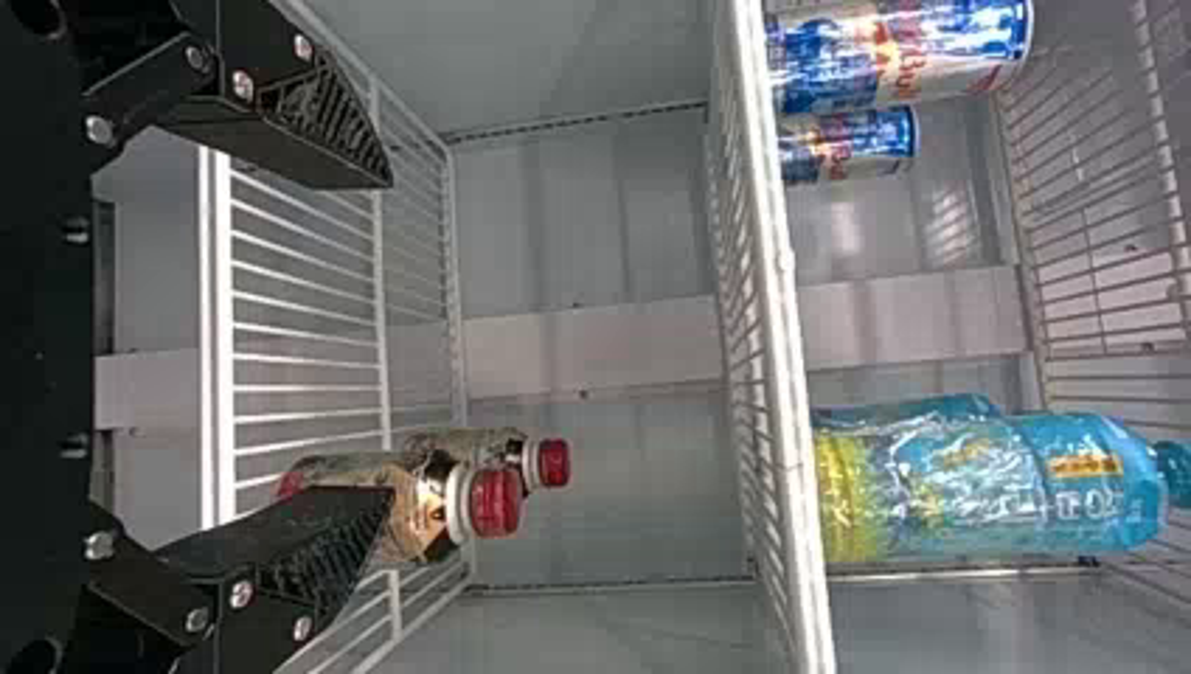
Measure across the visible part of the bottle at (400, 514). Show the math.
True size ≈ 5.7 cm
Edges: (400, 453), (400, 560)
Size in pixels = 560 - 453 = 107 px
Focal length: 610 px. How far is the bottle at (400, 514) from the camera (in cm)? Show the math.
Depth = focal length * true size / size in pixels = 610 * 5.7 / 107 = 32.5 cm
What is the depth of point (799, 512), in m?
0.26
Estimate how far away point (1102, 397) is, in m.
0.52
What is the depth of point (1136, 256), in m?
0.48
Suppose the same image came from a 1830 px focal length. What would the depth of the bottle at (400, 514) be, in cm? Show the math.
Depth = focal length * true size / size in pixels = 1830 * 5.7 / 107 = 97.5 cm
